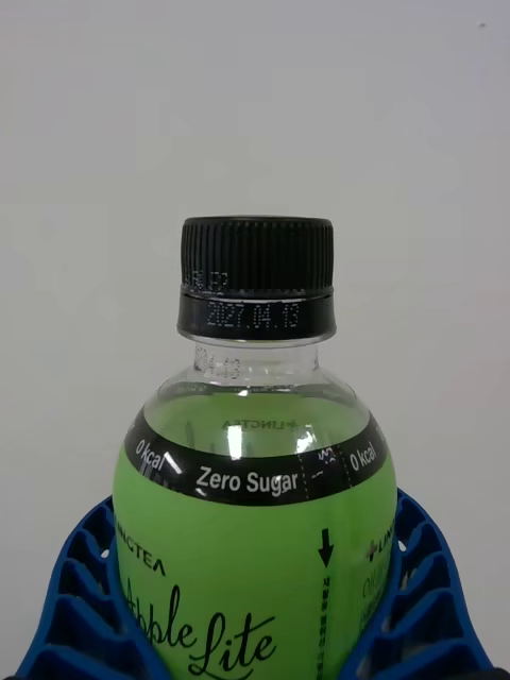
measured depth of the surface at x=223, y=91: 26.4 centimeters
the surface at x=223, y=91 / the surface at x=84, y=164 distance: 10.0 centimeters
measured depth of the surface at x=84, y=164: 26.4 centimeters
camera depth of the surface at x=277, y=146: 26.0 centimeters
the surface at x=221, y=152 depth estimate: 26.2 centimeters
